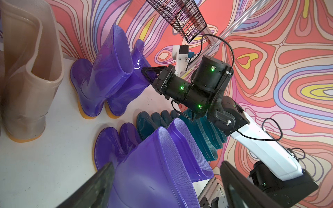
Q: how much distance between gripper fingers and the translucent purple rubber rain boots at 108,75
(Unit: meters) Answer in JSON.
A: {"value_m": 0.256}
